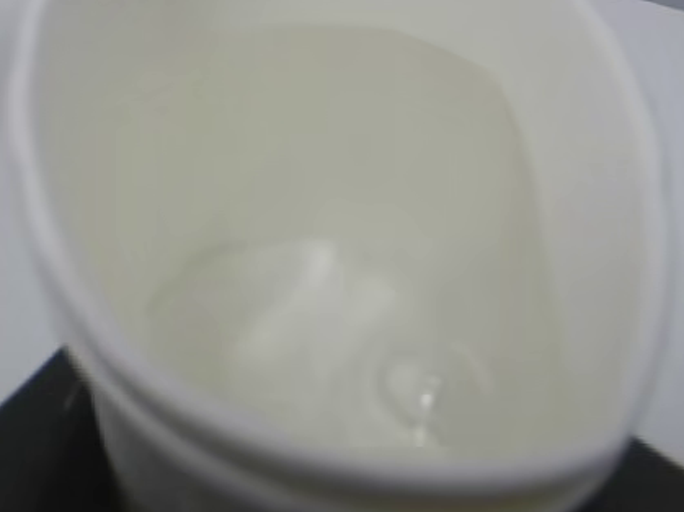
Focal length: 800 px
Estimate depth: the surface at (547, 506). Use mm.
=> 72 mm
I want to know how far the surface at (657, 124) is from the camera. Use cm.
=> 23.7 cm
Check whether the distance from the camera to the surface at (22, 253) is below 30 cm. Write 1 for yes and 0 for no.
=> 1
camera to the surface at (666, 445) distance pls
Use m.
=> 0.160 m
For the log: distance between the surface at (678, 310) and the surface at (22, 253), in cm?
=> 15.1 cm
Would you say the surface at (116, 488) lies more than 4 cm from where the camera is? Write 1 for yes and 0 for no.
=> 1
